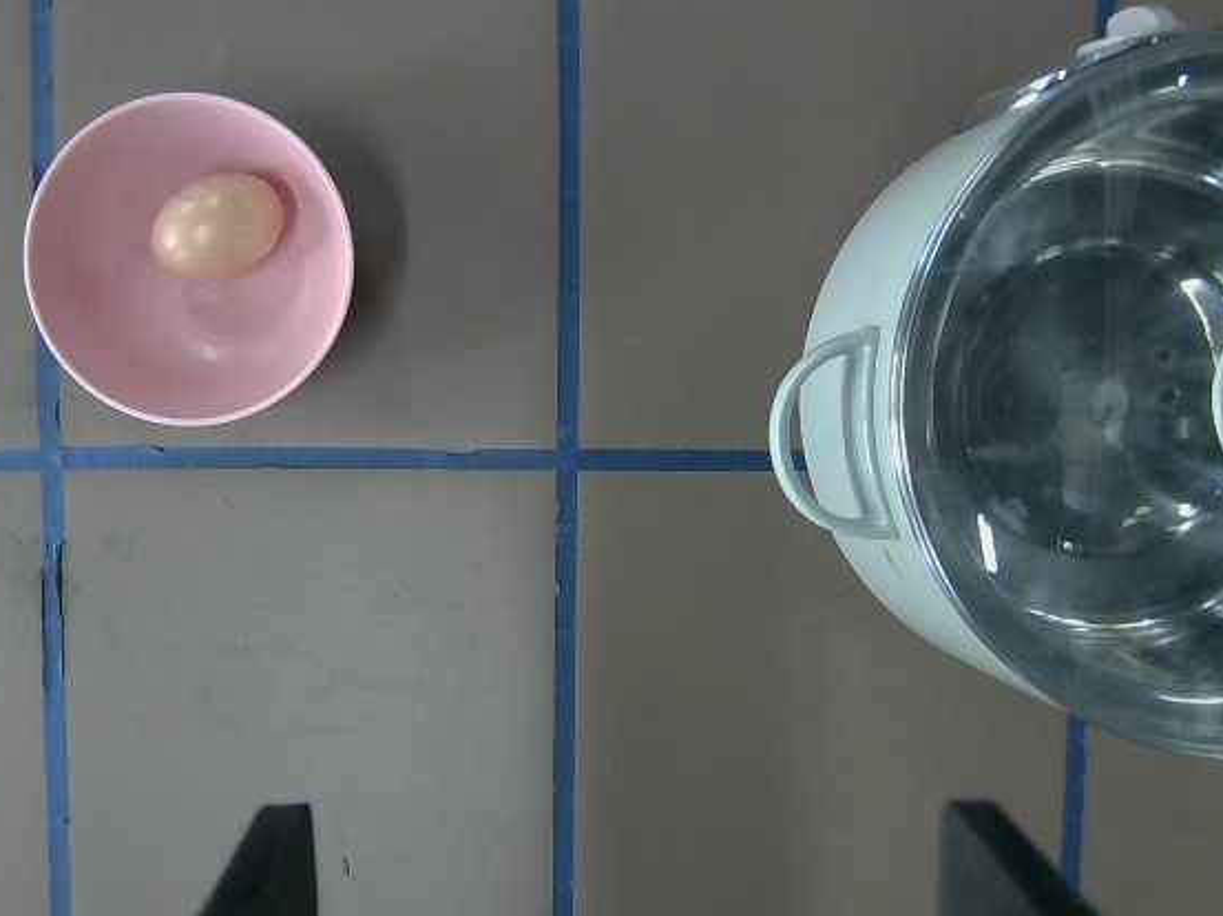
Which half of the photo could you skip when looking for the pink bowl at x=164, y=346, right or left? Right.
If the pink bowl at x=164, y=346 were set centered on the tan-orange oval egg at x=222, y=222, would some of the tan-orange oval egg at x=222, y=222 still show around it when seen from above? No.
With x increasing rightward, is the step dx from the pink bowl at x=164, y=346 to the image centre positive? Yes.
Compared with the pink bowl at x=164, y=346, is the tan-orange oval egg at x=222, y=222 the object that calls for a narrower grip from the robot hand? Yes.
